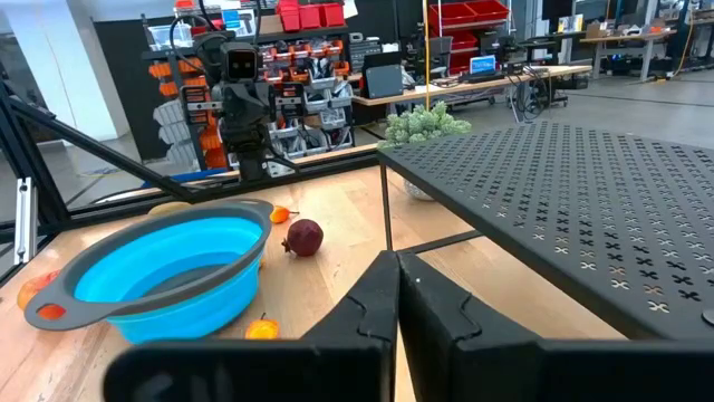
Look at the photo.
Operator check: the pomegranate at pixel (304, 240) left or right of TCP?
left
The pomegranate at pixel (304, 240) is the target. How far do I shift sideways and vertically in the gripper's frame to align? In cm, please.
left: 7.2cm, then down: 12.1cm
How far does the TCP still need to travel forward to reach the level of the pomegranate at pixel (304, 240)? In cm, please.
26.3cm
